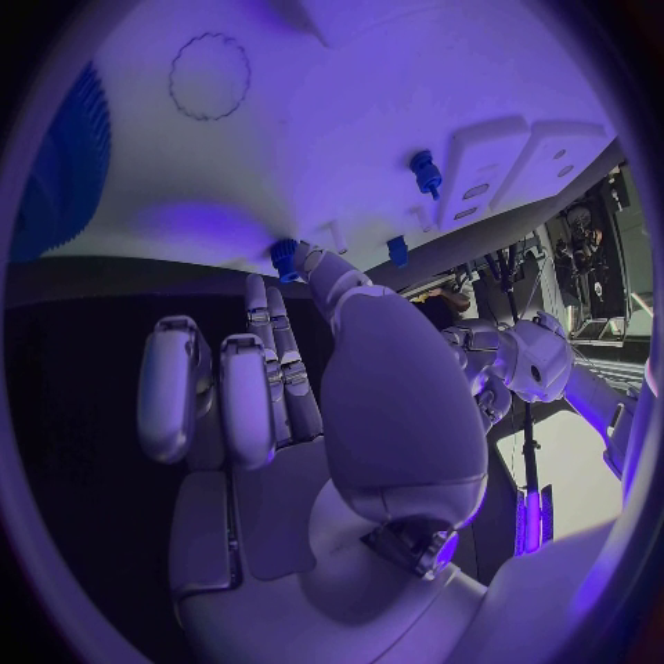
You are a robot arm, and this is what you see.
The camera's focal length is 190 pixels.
camera depth of the spot at pixel [233, 198] (centimetres) = 7.2
measured depth of the spot at pixel [423, 177] (centimetres) = 8.0
the spot at pixel [166, 248] depth value (centimetres) = 7.5
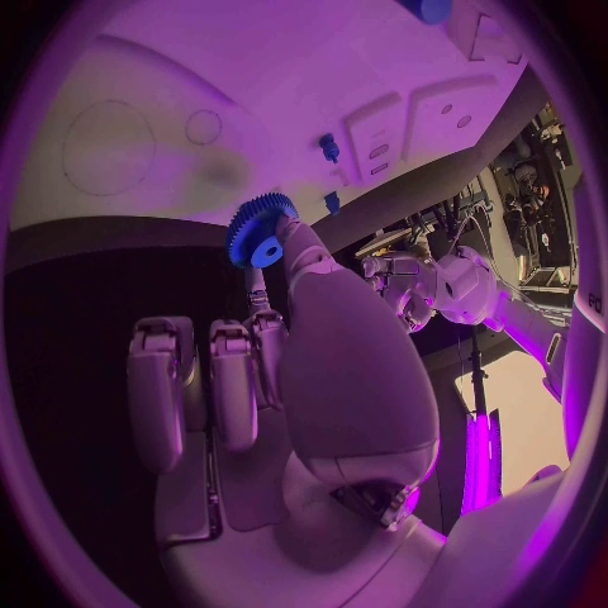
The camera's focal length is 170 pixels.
camera depth of the spot at pixel [175, 184] (centimetres) = 10.0
measured depth of the spot at pixel [438, 350] (centimetres) = 225.2
the spot at pixel [266, 185] depth value (centimetres) = 15.9
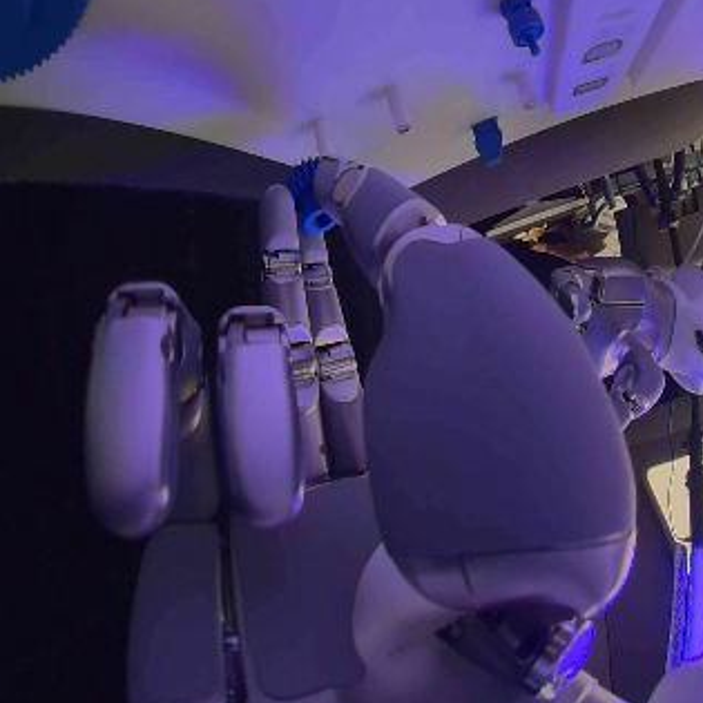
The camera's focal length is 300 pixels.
camera depth of the spot at pixel [293, 43] (centimetres) = 8.2
measured depth of the spot at pixel [552, 132] (centimetres) = 20.6
the spot at pixel [239, 110] depth value (centimetres) = 10.8
